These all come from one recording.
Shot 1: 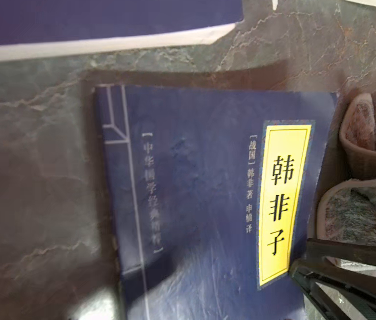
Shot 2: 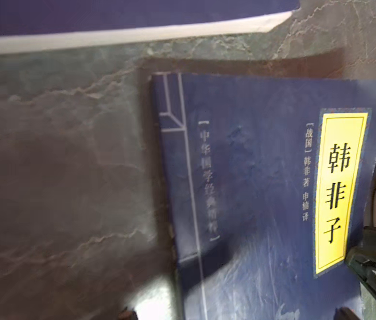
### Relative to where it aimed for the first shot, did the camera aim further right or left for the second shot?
left

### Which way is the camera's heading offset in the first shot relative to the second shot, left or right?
right

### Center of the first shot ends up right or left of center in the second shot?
right

